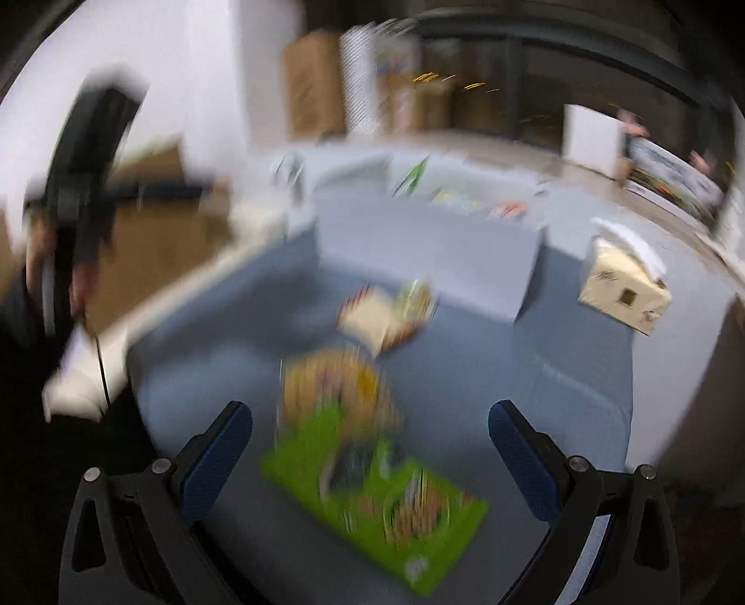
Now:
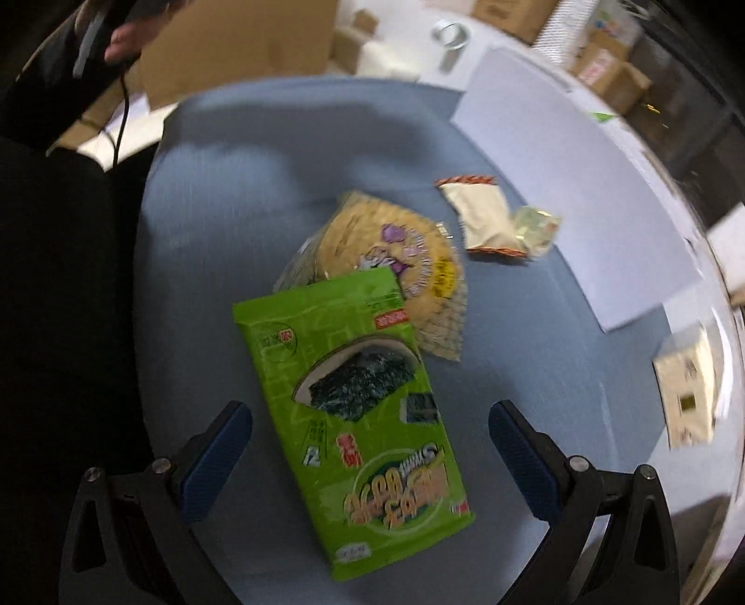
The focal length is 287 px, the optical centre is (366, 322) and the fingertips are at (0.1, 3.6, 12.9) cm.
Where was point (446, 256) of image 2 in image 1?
[361, 370]
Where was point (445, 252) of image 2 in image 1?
[359, 368]
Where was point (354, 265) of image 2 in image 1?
[312, 408]
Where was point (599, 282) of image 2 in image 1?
[485, 292]
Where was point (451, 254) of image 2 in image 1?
[365, 365]
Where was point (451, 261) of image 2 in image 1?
[367, 370]
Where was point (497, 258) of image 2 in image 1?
[400, 343]
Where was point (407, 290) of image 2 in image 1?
[349, 404]
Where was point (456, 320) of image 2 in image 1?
[390, 403]
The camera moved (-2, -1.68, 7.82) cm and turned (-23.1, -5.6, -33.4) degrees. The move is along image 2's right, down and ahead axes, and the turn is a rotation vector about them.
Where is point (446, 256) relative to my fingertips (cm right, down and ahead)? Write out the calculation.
Same point in image 1: (361, 370)
Lens distortion: too large to triangulate
Estimated depth ≈ 15.3 cm
Right of the camera ≈ 4.4 cm
Down from the camera ≈ -3.7 cm
From the fingertips = (right, down, depth) − fingertips = (4.4, -3.7, 15.3) − (0.1, 3.6, 12.9) = (4.3, -7.3, 2.4) cm
Between the fingers? no
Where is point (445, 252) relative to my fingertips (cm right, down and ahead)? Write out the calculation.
Same point in image 1: (359, 368)
Lens distortion: small
Corrected for the turn = (359, 368) rotated by (23.1, 5.6, 33.4) degrees = (395, 253)
Shift in x = 395 − 445 = -50 px
Pixels from centre = 395 − 366 = 29 px
Depth = (focal length × move right − pixels from centre × move ahead) / shift = (287 × (-2) − 29 × 7.82) / (-50) = (-574 − 226.78) / (-50) = -800.78 / (-50) = 16.0 cm
Right of the camera ≈ 4.6 cm
Down from the camera ≈ -4.0 cm
From the fingertips = (right, down, depth) − fingertips = (4.6, -4.0, 16.0) − (0.1, 3.6, 12.9) = (4.5, -7.6, 3.1) cm
Between the fingers? no
